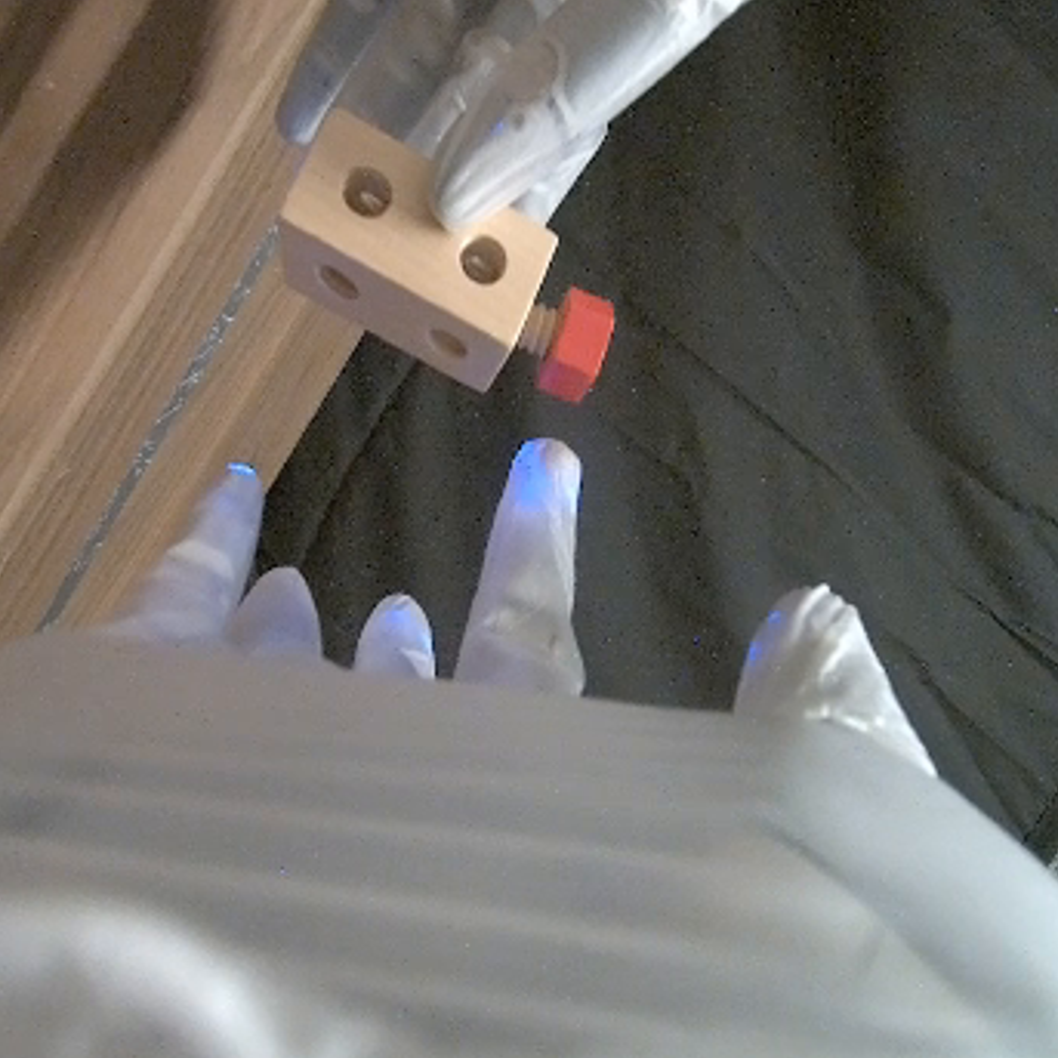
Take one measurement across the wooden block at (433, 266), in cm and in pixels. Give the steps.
Actual size ≈ 5.8 cm
Edge pixels: (294, 184), (525, 321)
Size in pixels = √((525 − 294)² + (321 − 184)²) = 269 px
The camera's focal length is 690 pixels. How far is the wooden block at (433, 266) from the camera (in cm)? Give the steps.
Depth = focal length × actual size ÷ size in pixels = 690 × 5.8 ÷ 269 = 14.9 cm
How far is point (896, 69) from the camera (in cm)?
62.5
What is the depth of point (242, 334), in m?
0.400
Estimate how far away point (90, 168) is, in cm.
22.8
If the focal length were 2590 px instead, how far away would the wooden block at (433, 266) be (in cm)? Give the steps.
Depth = focal length × actual size ÷ size in pixels = 2590 × 5.8 ÷ 269 = 55.8 cm
